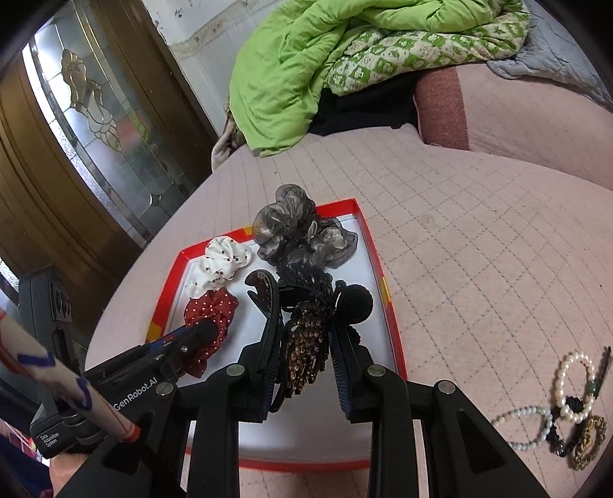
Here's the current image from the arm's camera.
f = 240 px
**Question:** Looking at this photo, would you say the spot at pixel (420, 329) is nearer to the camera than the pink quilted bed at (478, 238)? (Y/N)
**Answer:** Y

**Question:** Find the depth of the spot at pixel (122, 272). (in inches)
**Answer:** 27 inches

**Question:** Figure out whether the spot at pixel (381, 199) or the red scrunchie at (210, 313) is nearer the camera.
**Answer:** the red scrunchie at (210, 313)

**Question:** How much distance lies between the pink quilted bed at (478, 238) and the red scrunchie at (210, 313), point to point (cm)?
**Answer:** 29 centimetres

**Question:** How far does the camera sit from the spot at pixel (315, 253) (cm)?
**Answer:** 22 centimetres

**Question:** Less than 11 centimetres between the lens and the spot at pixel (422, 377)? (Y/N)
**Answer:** N

